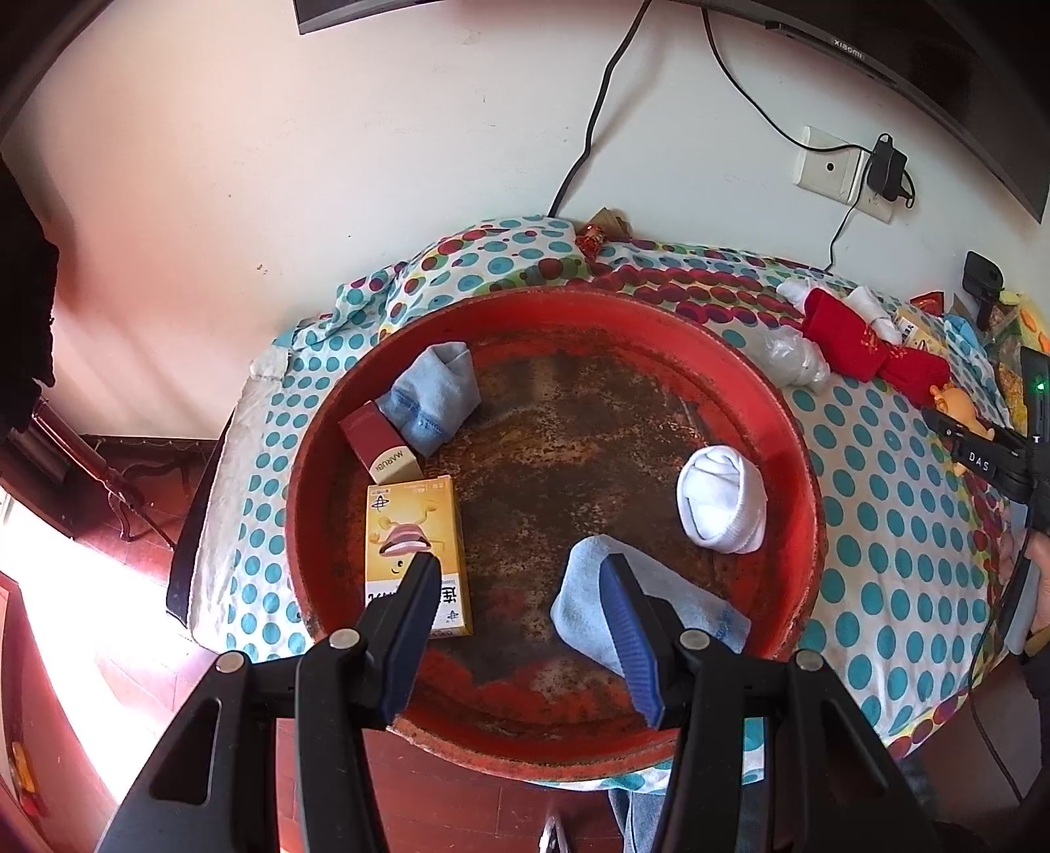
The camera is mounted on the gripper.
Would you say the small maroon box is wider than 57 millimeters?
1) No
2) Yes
1) No
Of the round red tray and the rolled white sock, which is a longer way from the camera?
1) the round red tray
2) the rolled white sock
1) the round red tray
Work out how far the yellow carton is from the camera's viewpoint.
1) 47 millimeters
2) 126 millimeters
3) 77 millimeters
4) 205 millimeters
4) 205 millimeters
